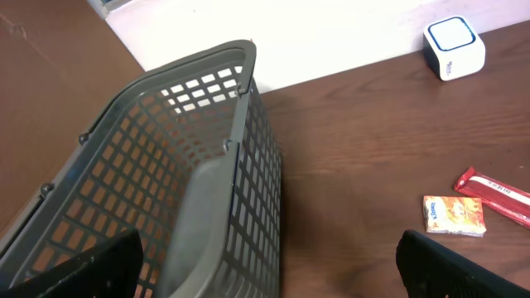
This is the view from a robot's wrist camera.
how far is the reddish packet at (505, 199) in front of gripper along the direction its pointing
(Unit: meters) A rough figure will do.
The approach depth from the fingertips to the reddish packet at (505, 199) is about 0.24 m.

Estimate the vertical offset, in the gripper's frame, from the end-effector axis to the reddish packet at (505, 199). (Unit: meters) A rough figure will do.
The up/down move of the end effector in its own frame that lines it up with the reddish packet at (505, 199) is 0.16 m down.

